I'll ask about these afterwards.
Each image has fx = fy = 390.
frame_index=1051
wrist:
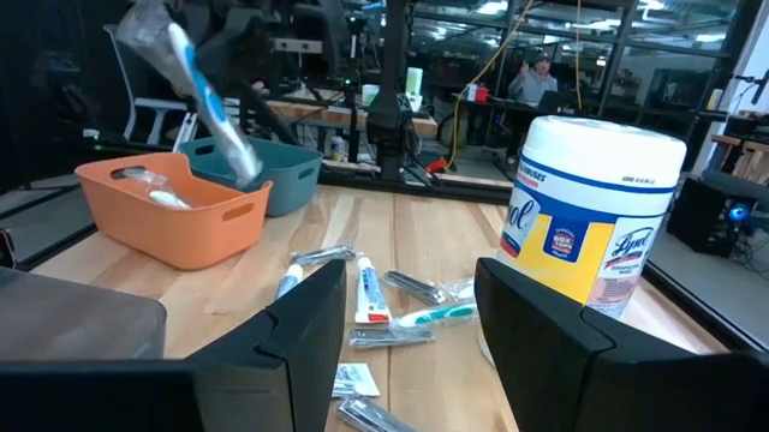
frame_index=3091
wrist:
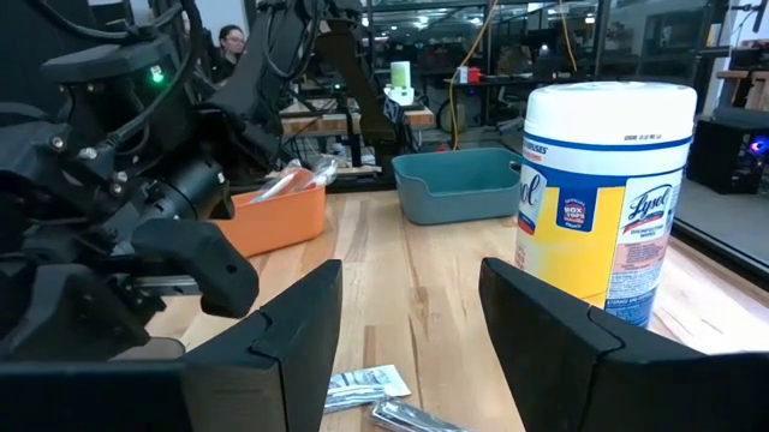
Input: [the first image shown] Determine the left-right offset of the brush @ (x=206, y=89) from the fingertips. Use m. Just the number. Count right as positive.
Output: -0.145
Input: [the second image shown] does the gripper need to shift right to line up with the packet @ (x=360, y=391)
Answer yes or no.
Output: No.
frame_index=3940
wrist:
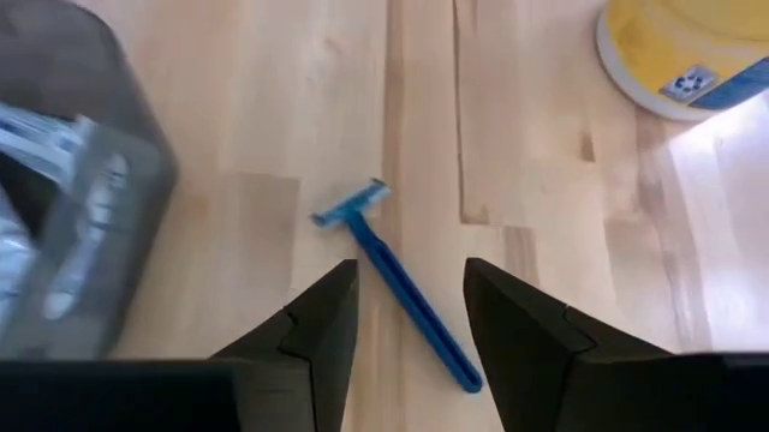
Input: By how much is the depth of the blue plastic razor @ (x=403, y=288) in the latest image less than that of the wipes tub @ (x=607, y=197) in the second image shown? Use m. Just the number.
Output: 0.044
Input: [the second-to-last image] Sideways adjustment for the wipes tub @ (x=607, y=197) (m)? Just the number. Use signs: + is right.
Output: +0.127
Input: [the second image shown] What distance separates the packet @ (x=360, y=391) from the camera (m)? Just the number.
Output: 0.295
